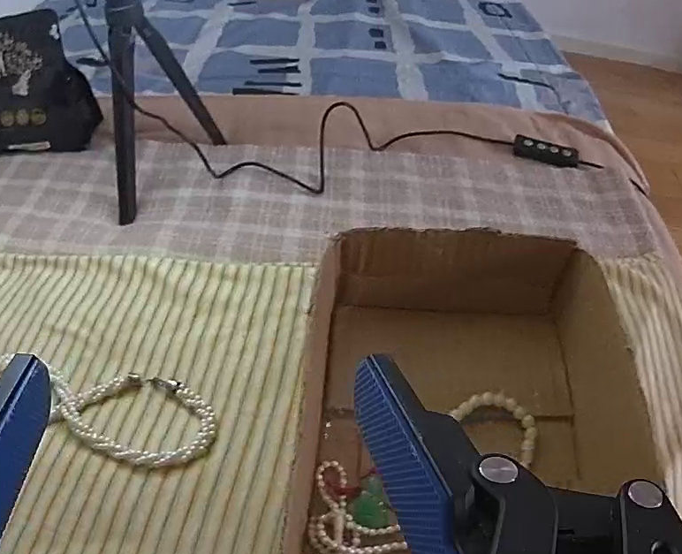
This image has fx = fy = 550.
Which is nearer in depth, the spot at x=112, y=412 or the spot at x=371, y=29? the spot at x=112, y=412
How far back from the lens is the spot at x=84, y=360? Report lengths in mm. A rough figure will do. 318 mm
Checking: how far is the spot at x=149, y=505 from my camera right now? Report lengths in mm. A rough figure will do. 257 mm
